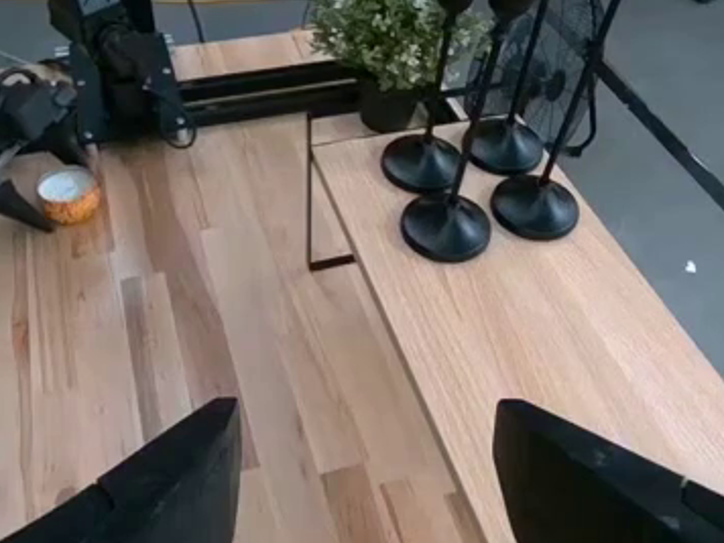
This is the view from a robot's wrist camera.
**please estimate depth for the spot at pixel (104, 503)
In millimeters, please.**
roughly 65 mm

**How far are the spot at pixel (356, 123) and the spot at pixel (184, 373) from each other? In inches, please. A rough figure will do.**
roughly 16 in

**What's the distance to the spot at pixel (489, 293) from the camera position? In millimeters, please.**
roughly 477 mm

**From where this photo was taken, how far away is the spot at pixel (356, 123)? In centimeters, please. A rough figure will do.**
roughly 84 cm

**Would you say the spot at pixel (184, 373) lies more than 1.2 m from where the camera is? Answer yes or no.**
no

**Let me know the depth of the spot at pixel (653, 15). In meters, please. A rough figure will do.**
roughly 2.90 m

